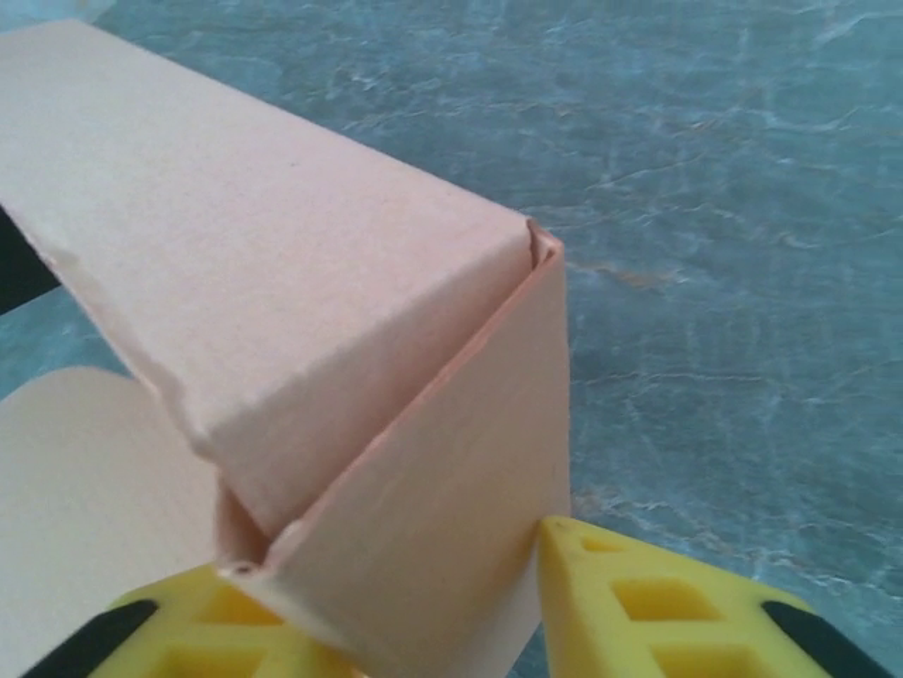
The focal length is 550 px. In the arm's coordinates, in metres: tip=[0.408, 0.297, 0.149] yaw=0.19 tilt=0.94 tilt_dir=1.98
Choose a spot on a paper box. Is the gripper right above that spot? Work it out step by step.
Paper box: at (343, 324)
Going straight down, the gripper lands at: (459, 542)
Offset right in the image ≈ 0.005 m, after correcting for the viewing angle (in raw pixels, the point is left of the landing spot)
Offset up in the image ≈ 0.013 m
Image right, in the arm's axes = (cos(yaw), sin(yaw)) = (cos(0.19), sin(0.19)) = (0.982, 0.189)
Image up, in the arm's axes = (-sin(yaw), cos(yaw)) = (-0.189, 0.982)
Move = offset right × image right + offset up × image up = 0.005 × (0.982, 0.189) + 0.013 × (-0.189, 0.982) = (0.002, 0.014) m
Target = tip + move = (0.408, 0.297) + (0.002, 0.014) = (0.410, 0.311) m
Length of the move = √(0.002² + 0.014²) = 0.014 m
Lined up (within 0.02 m)? 0.014 < 0.02, so yes
